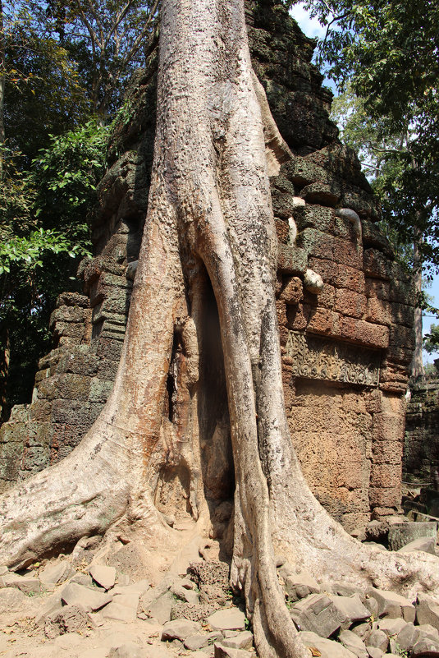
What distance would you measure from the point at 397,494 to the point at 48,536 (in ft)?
11.1

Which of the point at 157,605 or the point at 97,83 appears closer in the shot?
the point at 157,605

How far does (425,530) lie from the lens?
11.9ft

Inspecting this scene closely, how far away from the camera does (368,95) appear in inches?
273

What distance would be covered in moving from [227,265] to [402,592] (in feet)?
6.50

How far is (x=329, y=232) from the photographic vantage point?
4.89 meters

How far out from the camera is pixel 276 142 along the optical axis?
15.7 ft

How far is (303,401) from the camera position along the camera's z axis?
15.2 ft

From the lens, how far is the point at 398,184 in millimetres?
8453

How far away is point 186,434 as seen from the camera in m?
3.33

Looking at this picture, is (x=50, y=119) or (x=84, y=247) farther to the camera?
(x=50, y=119)

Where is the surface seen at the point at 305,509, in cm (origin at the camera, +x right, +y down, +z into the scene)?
(46, 97, 288)

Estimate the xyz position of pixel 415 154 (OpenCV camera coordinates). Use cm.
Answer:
(259, -231, 712)

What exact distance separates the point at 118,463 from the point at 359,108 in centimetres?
1708

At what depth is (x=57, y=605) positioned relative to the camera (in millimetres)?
2445

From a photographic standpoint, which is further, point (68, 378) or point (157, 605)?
point (68, 378)

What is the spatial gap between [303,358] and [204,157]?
193 centimetres

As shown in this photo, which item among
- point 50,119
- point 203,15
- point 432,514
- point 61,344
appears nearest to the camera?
point 203,15

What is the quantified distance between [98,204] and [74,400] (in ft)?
7.44

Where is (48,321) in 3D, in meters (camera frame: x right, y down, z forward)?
(-2.11, -0.09, 6.62)

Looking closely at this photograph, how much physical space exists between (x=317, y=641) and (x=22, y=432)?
2.60 metres

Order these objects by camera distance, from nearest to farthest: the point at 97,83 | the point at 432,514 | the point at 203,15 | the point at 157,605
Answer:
the point at 157,605 → the point at 203,15 → the point at 432,514 → the point at 97,83

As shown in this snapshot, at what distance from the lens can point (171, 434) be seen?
3.30 meters
